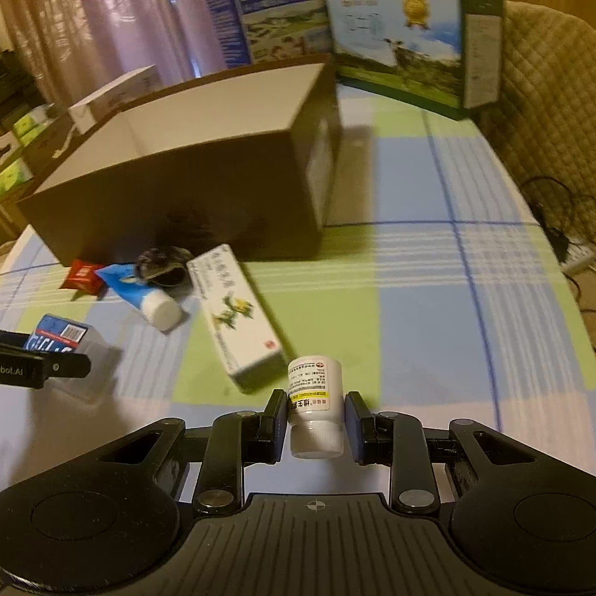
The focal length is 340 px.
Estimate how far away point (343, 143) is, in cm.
40.2
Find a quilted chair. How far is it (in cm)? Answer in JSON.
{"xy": [559, 115], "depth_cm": 46.8}
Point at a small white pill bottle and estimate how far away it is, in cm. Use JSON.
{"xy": [314, 393], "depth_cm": 13.6}
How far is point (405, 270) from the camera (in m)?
0.27
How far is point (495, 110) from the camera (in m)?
0.49
